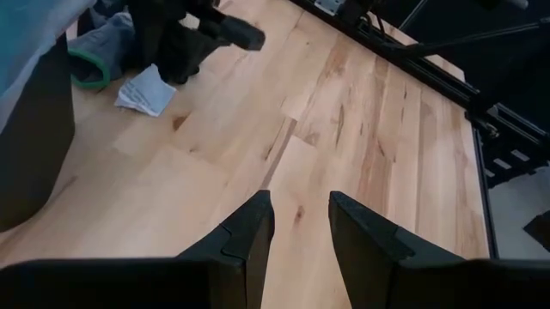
Could you check which is nearer to the camera, the spot at pixel (x=119, y=86) or the spot at pixel (x=379, y=64)? Tell me briefly. That would be the spot at pixel (x=119, y=86).
the spot at pixel (x=501, y=109) further from lens than the spot at pixel (x=427, y=210) Yep.
Is the spot at pixel (x=269, y=12) more distant from the camera than 0.4 m? Yep.
From where the camera stands, is the spot at pixel (x=526, y=187) or the spot at pixel (x=272, y=148) closer? Tell me briefly. The spot at pixel (x=272, y=148).
